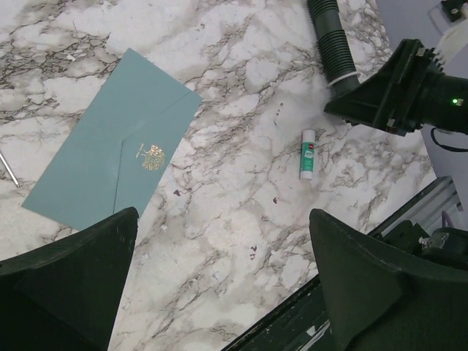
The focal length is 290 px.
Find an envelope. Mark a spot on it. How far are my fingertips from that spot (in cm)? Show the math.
Where the fingertips would meet: pixel (223, 215), depth ~ 14.9 cm
Envelope: pixel (110, 150), depth ~ 33.1 cm
Forward = object depth - fingertip depth = 33.1 - 14.9 = 18.2 cm
Right of the fingertips ~ -13.9 cm
Down from the fingertips ~ -5.2 cm
Distance = sqrt(forward**2 + right**2 + down**2) = sqrt(18.2**2 + (-13.9)**2 + (-5.2)**2) = 23.5 cm
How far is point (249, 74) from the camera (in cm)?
44.3
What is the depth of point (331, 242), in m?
0.12
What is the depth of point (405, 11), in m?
0.62
